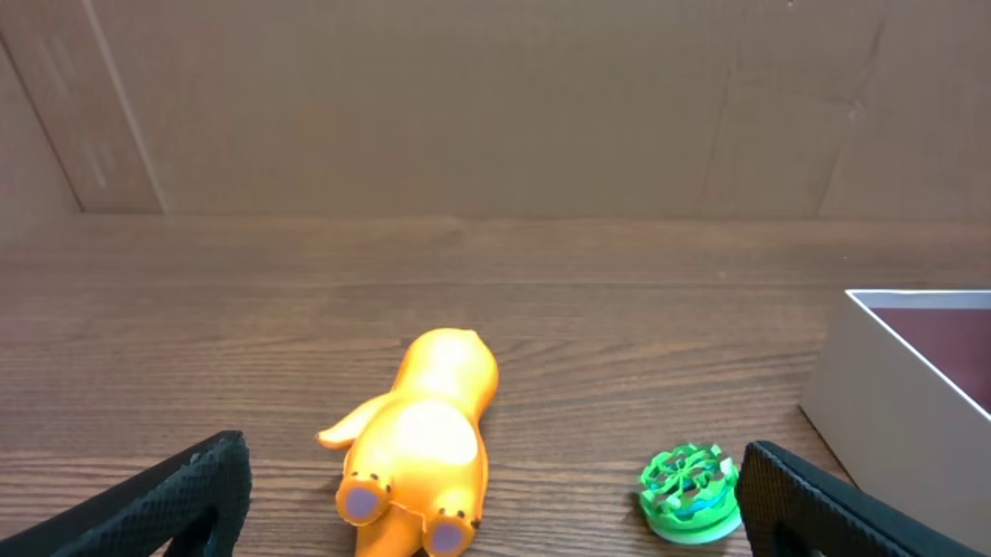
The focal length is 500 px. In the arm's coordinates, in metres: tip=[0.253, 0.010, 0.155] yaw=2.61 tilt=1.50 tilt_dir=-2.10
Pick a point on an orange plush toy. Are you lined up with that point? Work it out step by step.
Orange plush toy: at (411, 494)
Spot straight below the gripper: below the image
Offset right in the image ≈ -0.034 m
Offset up in the image ≈ 0.070 m
Image right, in the arm's axes = (cos(yaw), sin(yaw)) = (cos(2.61), sin(2.61)) = (-0.862, 0.507)
Image up, in the arm's axes = (-sin(yaw), cos(yaw)) = (-0.507, -0.862)
Move = offset right × image right + offset up × image up = -0.034 × (-0.862, 0.507) + 0.070 × (-0.507, -0.862) = (-0.006, -0.078) m
Goal = tip + move = (0.253, 0.010) + (-0.006, -0.078) = (0.247, -0.068) m
Distance to move = √((-0.006)² + (-0.078)²) = 0.078 m
Lined up (within 0.02 m)? 0.078 ≥ 0.02, so no
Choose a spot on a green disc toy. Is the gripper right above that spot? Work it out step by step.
Green disc toy: at (689, 477)
Spot straight below the gripper: below the image
Offset right in the image ≈ 0.097 m
Offset up in the image ≈ 0.100 m
Image right, in the arm's axes = (cos(yaw), sin(yaw)) = (cos(2.61), sin(2.61)) = (-0.862, 0.507)
Image up, in the arm's axes = (-sin(yaw), cos(yaw)) = (-0.507, -0.862)
Move = offset right × image right + offset up × image up = 0.097 × (-0.862, 0.507) + 0.100 × (-0.507, -0.862) = (-0.134, -0.037) m
Goal = tip + move = (0.253, 0.010) + (-0.134, -0.037) = (0.119, -0.027) m
Distance to move = √((-0.134)² + (-0.037)²) = 0.139 m
Lined up (within 0.02 m)? 0.139 ≥ 0.02, so no
